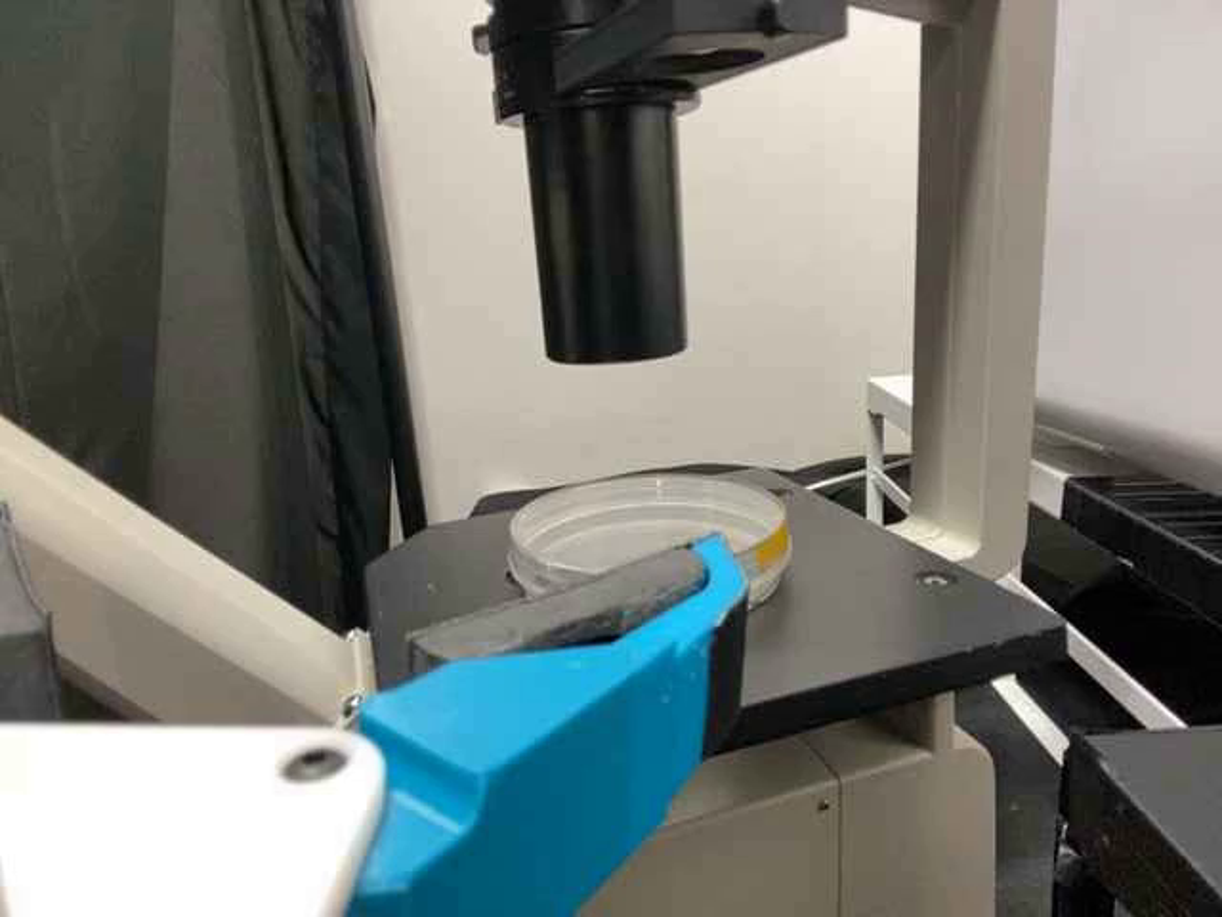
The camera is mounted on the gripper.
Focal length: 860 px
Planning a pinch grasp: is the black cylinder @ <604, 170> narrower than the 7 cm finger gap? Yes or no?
yes
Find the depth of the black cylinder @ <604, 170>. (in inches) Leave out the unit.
8.9
